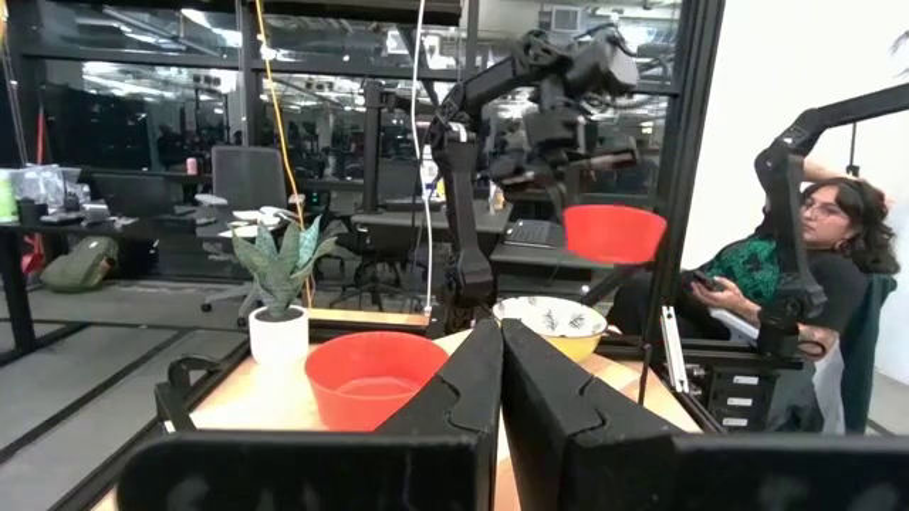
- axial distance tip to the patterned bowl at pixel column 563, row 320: 38.1 centimeters
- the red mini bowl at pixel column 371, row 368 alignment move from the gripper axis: left by 9.5 centimeters / down by 19.4 centimeters
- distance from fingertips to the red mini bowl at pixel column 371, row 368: 35.7 centimeters
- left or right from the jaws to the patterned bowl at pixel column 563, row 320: right
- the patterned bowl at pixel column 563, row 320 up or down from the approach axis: down
